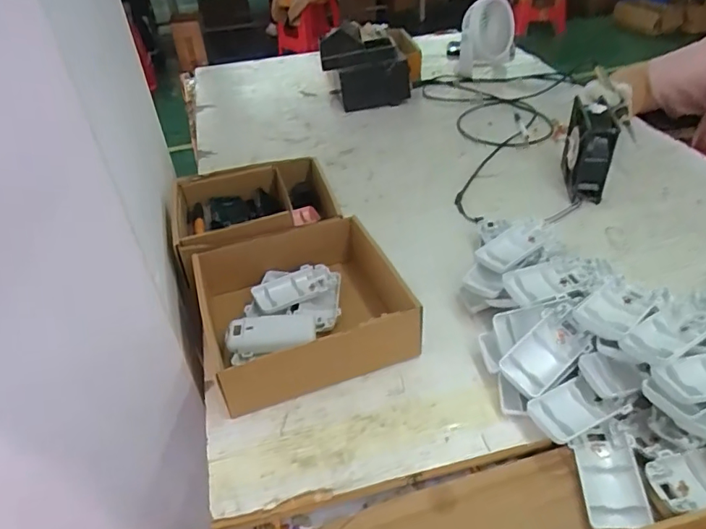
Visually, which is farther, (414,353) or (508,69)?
(508,69)

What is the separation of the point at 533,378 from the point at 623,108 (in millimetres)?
515

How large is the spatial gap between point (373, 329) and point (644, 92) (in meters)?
0.81

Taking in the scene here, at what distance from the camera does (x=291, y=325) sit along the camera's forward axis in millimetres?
565

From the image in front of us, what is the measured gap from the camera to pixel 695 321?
0.47 metres

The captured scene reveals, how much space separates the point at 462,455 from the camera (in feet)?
1.50

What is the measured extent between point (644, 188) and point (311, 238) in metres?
0.50

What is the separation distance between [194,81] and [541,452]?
113.3cm

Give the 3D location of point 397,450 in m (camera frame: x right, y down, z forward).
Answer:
(0.040, 0.167, 0.469)

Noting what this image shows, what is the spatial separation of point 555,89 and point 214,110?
67.5cm

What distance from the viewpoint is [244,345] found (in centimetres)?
54.5

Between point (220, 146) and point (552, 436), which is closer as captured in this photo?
point (552, 436)

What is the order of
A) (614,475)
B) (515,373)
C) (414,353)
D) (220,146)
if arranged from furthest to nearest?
(220,146), (414,353), (515,373), (614,475)

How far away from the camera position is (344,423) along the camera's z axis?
0.49m

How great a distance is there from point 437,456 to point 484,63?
0.96 metres

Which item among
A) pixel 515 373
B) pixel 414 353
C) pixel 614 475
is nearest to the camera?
pixel 614 475

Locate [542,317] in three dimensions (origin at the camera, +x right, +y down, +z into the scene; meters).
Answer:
(0.182, 0.051, 0.502)

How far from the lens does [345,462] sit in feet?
1.51

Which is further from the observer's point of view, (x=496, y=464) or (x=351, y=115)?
(x=351, y=115)

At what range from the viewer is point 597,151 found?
701mm

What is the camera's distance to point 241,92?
44.84 inches

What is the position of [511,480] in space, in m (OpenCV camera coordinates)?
(0.137, 0.187, 0.451)

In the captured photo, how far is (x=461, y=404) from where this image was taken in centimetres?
50.1
